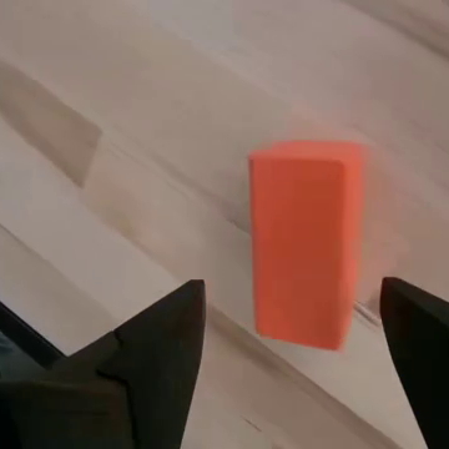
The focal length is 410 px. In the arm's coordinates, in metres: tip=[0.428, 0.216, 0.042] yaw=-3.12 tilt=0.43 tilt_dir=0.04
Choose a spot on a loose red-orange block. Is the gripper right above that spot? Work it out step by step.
Loose red-orange block: at (303, 237)
Where the gripper would land: (313, 275)
Error right in the image ≈ -0.004 m
Error up in the image ≈ 0.011 m
Image right, in the arm's axes = (cos(yaw), sin(yaw)) = (cos(-3.12), sin(-3.12)) = (-1.000, -0.022)
Image up, in the arm's axes = (-sin(yaw), cos(yaw)) = (0.022, -1.000)
Move = error right × image right + error up × image up = -0.004 × (-1.000, -0.022) + 0.011 × (0.022, -1.000) = (0.004, -0.011) m
Goal = tip + move = (0.428, 0.216) + (0.004, -0.011) = (0.432, 0.205) m
Distance to move = √(0.004² + (-0.011)²) = 0.012 m
Lined up (within 0.02 m)? 0.012 < 0.02, so yes
